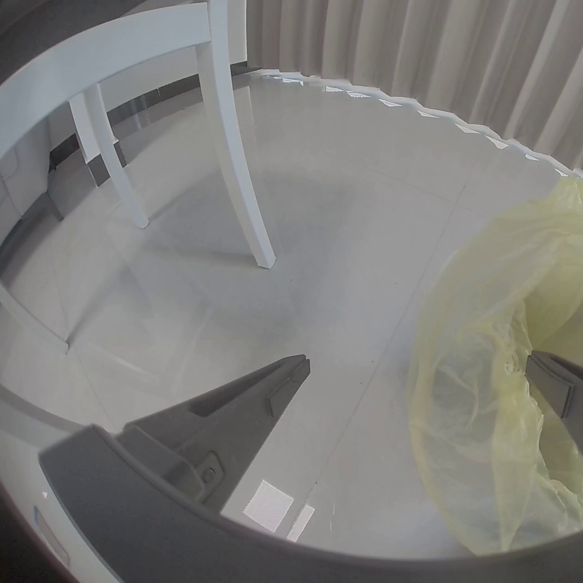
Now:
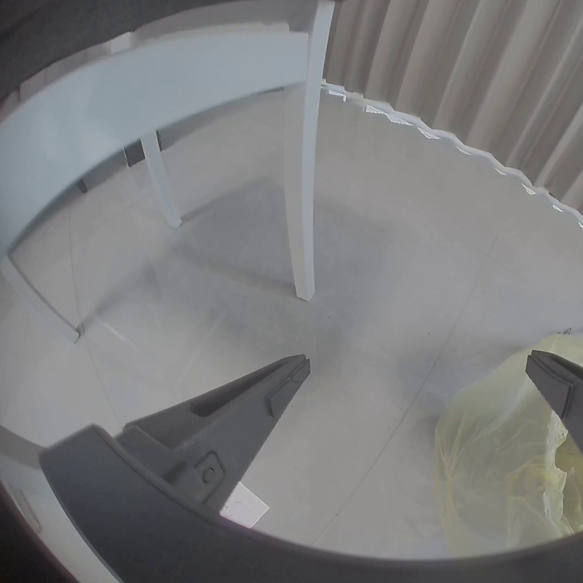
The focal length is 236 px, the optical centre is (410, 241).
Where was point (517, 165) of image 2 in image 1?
[481, 120]
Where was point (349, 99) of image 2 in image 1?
[307, 83]
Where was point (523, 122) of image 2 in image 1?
[481, 74]
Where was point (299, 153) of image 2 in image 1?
[219, 109]
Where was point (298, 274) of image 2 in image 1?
[252, 240]
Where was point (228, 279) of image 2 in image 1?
[194, 263]
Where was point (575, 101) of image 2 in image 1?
[530, 45]
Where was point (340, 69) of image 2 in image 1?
[292, 56]
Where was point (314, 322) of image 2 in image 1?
[277, 287]
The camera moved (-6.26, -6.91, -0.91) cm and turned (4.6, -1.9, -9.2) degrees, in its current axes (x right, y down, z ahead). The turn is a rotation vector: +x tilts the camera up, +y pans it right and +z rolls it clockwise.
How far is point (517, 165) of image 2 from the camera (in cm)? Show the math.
In image 1: (481, 120)
Lens distortion: too large to triangulate
Depth by eye ≈ 117.2 cm
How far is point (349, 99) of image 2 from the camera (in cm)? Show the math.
In image 1: (307, 83)
Lens distortion: too large to triangulate
Depth by eye ≈ 135.5 cm
